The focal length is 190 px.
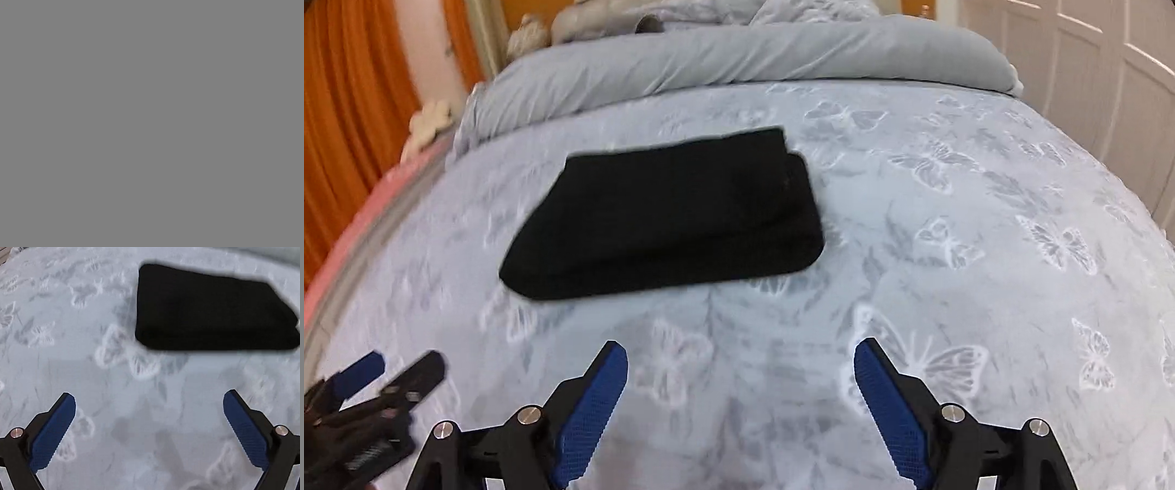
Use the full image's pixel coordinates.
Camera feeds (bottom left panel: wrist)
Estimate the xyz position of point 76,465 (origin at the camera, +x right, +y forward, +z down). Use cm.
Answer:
(-8.0, 17.8, 11.2)

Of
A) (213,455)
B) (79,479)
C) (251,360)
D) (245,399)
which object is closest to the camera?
(79,479)

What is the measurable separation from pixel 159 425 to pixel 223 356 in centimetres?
14.5

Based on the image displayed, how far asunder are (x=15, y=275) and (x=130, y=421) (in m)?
0.64

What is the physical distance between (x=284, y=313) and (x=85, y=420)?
0.37 meters

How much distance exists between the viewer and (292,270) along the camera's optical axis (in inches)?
23.26

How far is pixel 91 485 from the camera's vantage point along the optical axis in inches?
6.53

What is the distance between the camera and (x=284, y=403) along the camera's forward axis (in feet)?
0.73

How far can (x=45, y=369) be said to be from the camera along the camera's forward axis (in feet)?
0.83

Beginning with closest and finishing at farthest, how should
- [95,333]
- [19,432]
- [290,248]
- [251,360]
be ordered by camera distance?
[19,432] < [251,360] < [95,333] < [290,248]

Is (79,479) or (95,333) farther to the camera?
(95,333)

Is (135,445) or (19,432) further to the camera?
(135,445)

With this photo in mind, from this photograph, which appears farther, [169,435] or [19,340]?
[19,340]

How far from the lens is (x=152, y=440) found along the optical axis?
0.20m

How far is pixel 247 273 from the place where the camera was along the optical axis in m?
0.49

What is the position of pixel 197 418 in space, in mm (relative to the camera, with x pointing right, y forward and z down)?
(57, 218, 62)

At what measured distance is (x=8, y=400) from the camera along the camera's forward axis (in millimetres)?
214

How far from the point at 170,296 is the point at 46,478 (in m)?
0.31

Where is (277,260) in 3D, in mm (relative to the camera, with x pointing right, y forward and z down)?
(616, 630, -480)

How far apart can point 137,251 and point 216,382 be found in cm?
54.7

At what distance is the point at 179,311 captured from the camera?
0.878ft

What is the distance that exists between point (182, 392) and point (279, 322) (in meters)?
0.22

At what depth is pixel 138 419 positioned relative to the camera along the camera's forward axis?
0.22m
